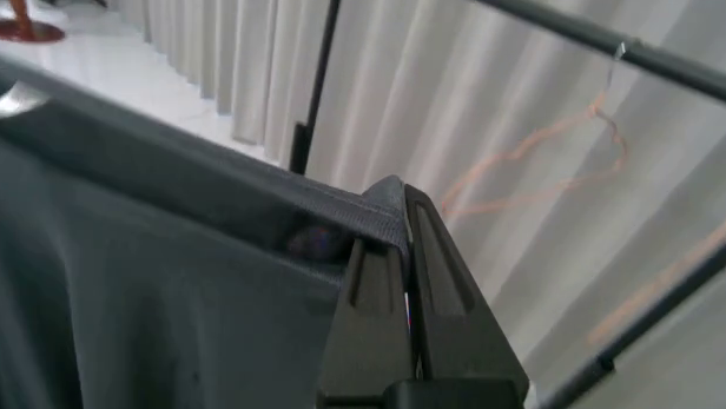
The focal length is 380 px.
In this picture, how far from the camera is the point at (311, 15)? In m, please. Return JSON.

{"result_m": 1.54}

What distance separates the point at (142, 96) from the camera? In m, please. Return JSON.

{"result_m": 2.26}

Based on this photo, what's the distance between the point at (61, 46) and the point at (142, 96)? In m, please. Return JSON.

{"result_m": 0.82}

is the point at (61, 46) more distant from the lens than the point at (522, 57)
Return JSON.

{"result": true}

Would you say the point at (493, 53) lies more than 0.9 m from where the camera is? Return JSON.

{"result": true}

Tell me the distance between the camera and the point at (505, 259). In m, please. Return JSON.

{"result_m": 1.27}

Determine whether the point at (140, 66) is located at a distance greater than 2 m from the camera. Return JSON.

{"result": true}

